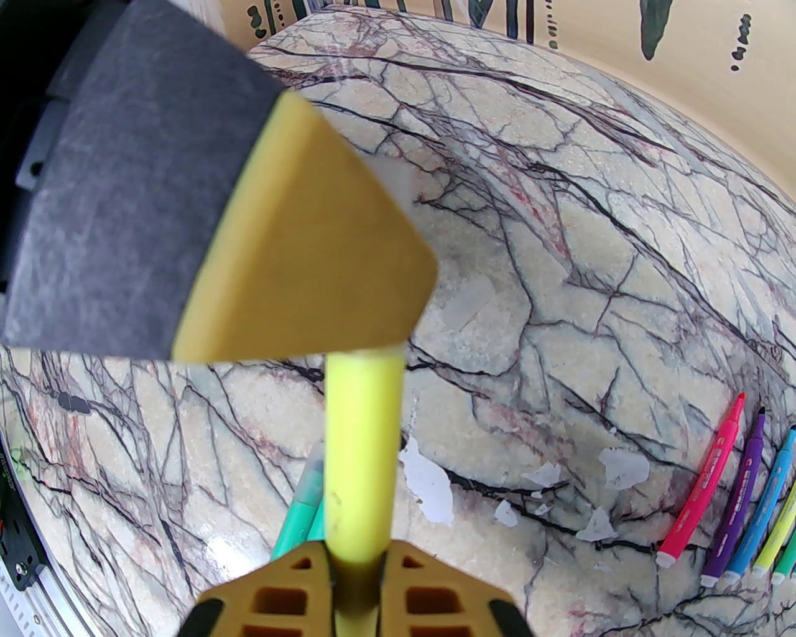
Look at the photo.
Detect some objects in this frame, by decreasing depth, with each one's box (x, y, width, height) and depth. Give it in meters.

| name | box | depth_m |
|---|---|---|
| green marker | [271, 442, 53, 119] | 0.202 |
| green marker | [307, 499, 18, 42] | 0.196 |

